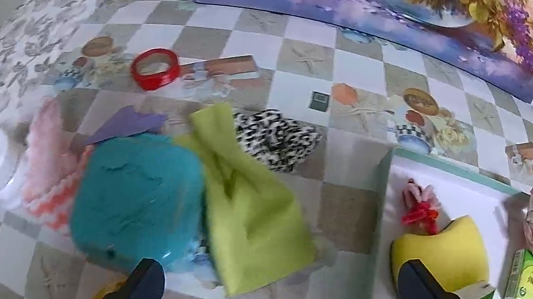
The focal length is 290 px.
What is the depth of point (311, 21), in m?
0.359
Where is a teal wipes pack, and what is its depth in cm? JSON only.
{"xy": [139, 200], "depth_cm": 15.3}
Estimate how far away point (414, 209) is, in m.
0.243
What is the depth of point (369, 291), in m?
0.210
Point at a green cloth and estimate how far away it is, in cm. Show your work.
Location: (260, 238)
Edges: (207, 107), (275, 280)
Size in the image = sqrt((275 - 207)**2 + (280 - 107)**2) = 186 px
Real size ~ 15.1 cm
Depth = focal length * real size / size in the image = 290 * 15.1 / 186 = 23.5 cm
